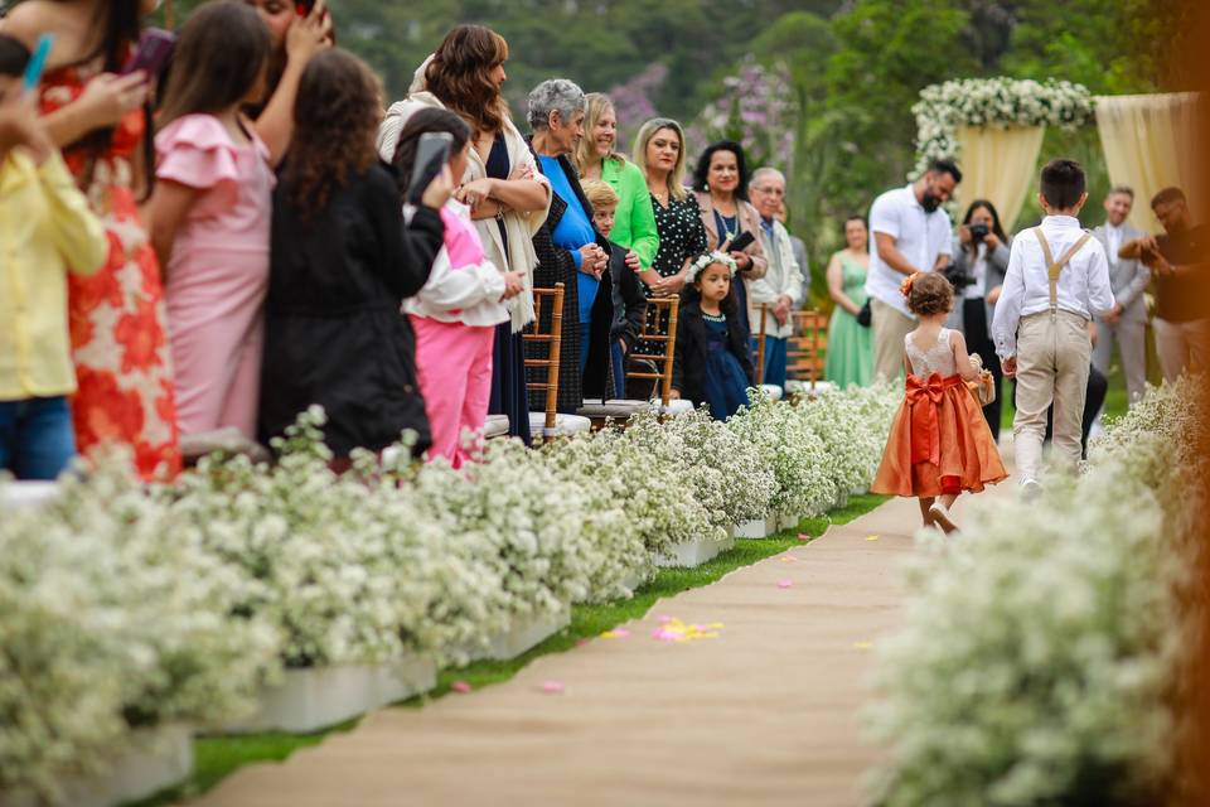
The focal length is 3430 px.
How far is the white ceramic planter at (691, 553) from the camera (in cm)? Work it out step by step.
Endpoints: (657, 563), (735, 543)
True size ~ 35.3 cm
Apparent size = sqrt((735 - 657)**2 + (563 - 543)**2) = 81 px
Depth = focal length * true size / apparent size = 3430 * 35.3 / 81 = 1494.8 cm
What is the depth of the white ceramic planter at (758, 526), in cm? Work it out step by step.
Endpoints: (734, 533), (776, 525)
True size ~ 22.5 cm
Apparent size = sqrt((776 - 734)**2 + (533 - 525)**2) = 43 px
Depth = focal length * true size / apparent size = 3430 * 22.5 / 43 = 1794.8 cm
